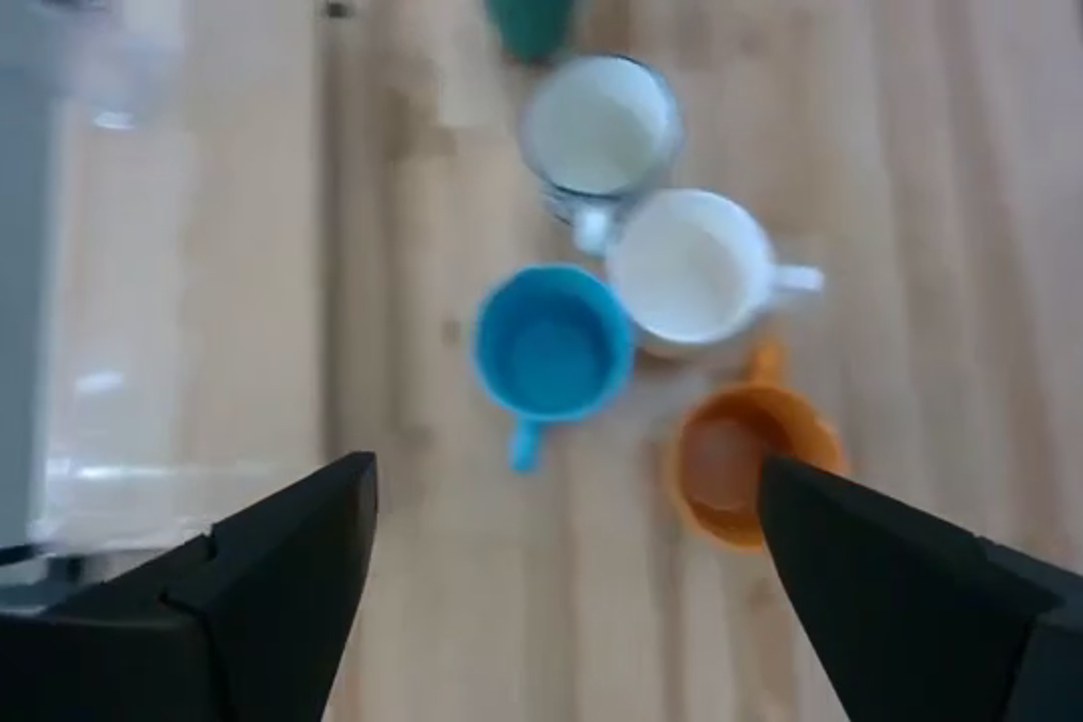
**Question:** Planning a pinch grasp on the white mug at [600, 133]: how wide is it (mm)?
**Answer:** ~85 mm.

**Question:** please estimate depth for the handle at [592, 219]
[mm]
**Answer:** ~358 mm.

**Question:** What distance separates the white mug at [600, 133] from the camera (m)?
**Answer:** ~0.367 m.

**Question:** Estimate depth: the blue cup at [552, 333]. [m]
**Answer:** ~0.441 m.

